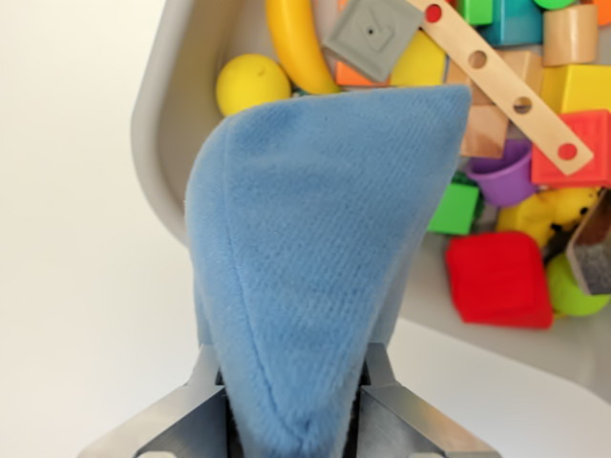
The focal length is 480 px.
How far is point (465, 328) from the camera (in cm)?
43.5
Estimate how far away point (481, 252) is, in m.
0.43
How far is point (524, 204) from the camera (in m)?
0.43
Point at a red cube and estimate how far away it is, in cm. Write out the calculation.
Location: (497, 272)
Endpoints: (451, 289), (545, 277)
Span in the image = √((545 - 451)² + (289 - 277)²) = 95 px
Real span ≈ 7.9 cm
Distance = focal length × real span / span in the image = 480 × 7.9 / 95 = 39.9 cm
